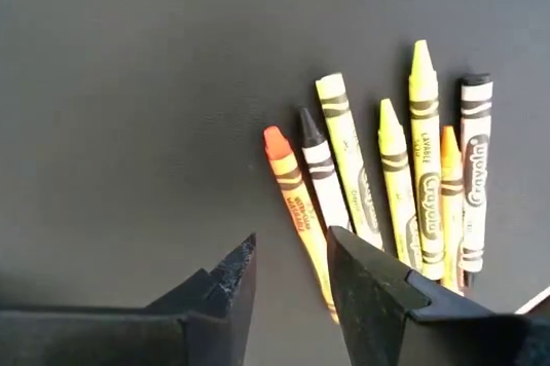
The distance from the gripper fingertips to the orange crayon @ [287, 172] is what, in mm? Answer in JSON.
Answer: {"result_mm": 23}
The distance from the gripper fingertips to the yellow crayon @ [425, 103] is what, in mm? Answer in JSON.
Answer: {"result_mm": 64}
